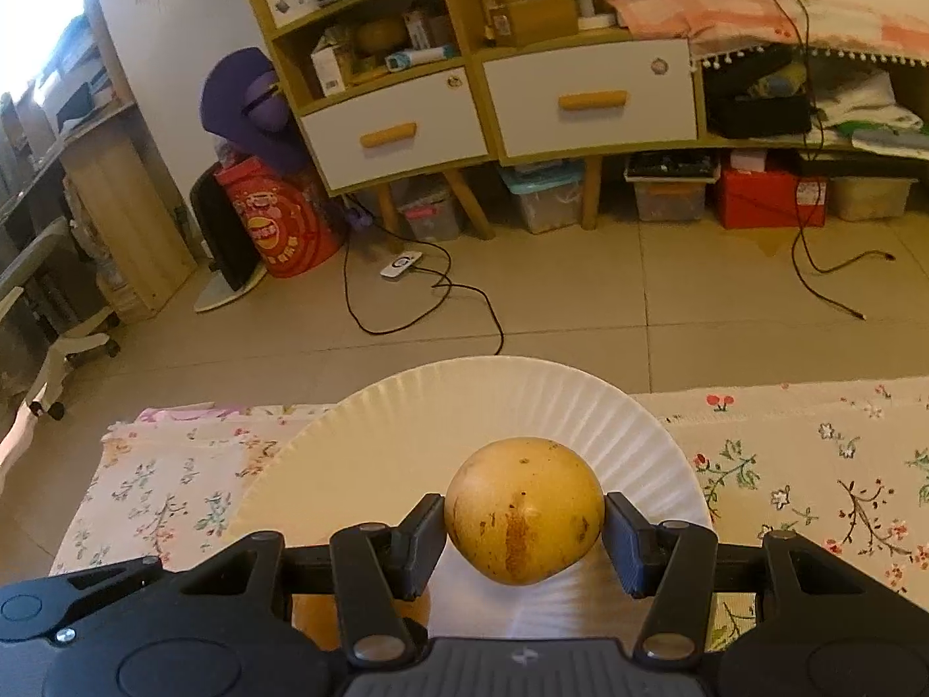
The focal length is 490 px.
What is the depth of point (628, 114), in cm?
75.3
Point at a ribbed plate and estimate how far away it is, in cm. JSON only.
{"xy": [409, 418], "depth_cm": 22.9}
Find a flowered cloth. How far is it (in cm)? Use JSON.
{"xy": [890, 471], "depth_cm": 17.9}
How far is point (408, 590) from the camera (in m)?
0.092
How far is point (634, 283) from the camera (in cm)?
83.3
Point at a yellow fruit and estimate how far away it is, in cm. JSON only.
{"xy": [524, 510], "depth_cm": 11.6}
